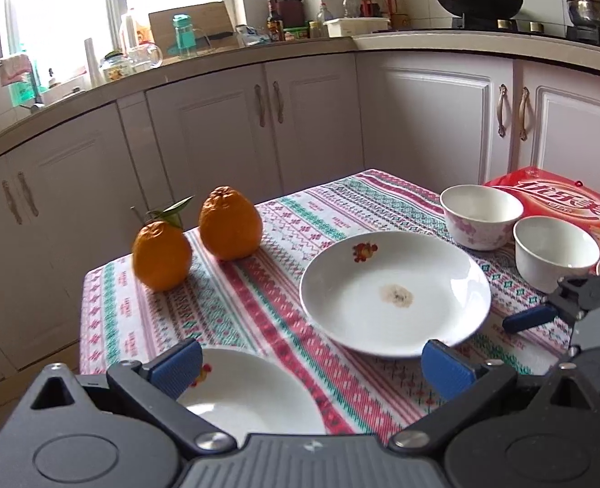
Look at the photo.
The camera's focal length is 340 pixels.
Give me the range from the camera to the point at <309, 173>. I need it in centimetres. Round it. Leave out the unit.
124
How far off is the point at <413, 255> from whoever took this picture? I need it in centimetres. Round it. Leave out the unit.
37
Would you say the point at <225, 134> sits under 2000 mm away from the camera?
Yes
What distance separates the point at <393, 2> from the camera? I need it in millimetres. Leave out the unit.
1257
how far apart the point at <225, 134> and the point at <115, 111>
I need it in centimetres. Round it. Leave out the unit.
36
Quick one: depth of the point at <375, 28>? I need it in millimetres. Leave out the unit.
1101
